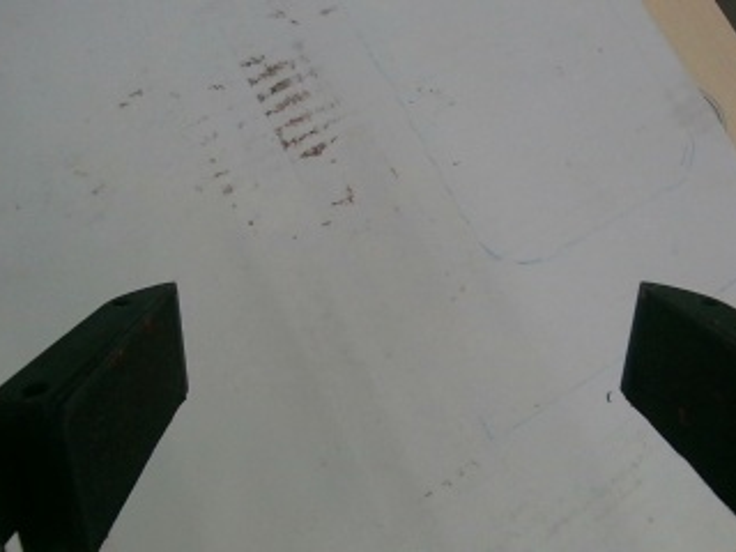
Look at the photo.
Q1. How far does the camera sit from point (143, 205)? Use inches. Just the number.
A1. 10.4

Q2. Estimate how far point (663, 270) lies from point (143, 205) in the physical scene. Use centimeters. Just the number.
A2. 31.1

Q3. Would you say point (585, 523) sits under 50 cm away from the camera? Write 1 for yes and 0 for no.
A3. 1

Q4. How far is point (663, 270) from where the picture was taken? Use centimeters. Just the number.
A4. 31.5

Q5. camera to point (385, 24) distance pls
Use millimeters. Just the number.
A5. 314

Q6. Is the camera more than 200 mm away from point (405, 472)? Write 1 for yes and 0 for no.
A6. 1

